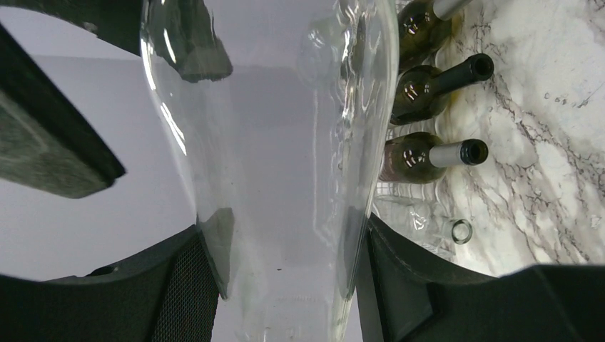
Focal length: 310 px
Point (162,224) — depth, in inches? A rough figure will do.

25

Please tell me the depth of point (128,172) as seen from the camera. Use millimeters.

664

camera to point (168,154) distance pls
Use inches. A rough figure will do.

27

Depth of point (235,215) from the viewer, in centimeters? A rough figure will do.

10

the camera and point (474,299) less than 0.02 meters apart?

No.

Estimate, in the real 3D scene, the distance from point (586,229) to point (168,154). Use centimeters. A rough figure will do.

71

